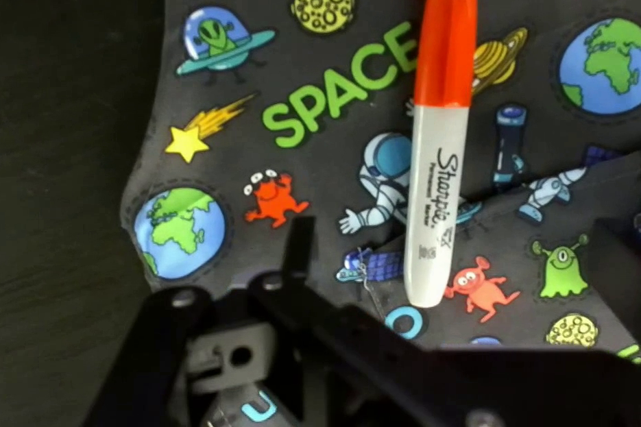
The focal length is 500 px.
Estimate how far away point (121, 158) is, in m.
0.21
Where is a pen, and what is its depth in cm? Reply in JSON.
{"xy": [447, 44], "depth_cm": 18.7}
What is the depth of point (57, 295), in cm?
22.6
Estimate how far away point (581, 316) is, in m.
0.24
